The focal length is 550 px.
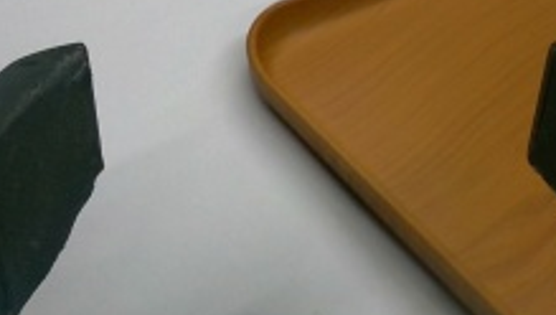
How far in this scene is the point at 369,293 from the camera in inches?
5.69

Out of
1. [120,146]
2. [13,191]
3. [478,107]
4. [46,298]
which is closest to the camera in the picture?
[13,191]

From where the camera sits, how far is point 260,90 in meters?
0.18

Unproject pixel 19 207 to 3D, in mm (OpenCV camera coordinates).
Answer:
(-35, 7, 75)

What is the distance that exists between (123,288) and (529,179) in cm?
12.5

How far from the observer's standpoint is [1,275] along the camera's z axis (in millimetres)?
71

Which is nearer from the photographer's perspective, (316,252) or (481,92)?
(316,252)

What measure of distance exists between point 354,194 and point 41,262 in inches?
3.96

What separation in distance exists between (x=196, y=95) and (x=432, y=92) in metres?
0.08

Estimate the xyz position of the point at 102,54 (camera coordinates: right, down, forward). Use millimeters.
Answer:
(-62, -36, 192)

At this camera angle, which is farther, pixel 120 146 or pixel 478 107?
pixel 478 107

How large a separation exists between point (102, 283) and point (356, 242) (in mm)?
67

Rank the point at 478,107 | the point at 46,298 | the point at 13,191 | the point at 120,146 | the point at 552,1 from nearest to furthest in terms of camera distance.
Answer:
the point at 13,191 → the point at 46,298 → the point at 120,146 → the point at 478,107 → the point at 552,1

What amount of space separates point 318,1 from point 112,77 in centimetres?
8.2

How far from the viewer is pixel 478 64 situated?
210 millimetres

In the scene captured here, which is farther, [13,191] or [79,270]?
[79,270]

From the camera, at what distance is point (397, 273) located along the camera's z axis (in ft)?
0.49

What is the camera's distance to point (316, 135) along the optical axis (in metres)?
0.16

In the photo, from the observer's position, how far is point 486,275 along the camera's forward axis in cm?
14.9

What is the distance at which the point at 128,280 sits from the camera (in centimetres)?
13.9

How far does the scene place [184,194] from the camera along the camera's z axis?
0.517 ft

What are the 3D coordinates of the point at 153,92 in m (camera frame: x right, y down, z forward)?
(-0.041, -0.022, 0.183)

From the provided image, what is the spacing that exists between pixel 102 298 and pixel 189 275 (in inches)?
0.83
